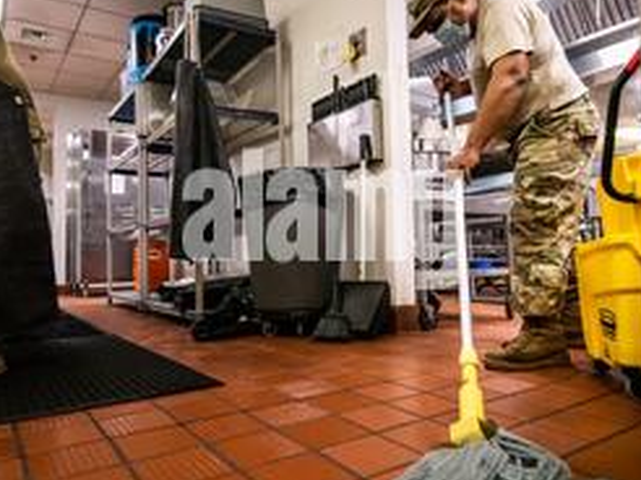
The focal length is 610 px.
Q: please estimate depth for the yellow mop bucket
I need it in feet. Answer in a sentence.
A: Judging by eye, the yellow mop bucket is 4.7 ft from the camera.
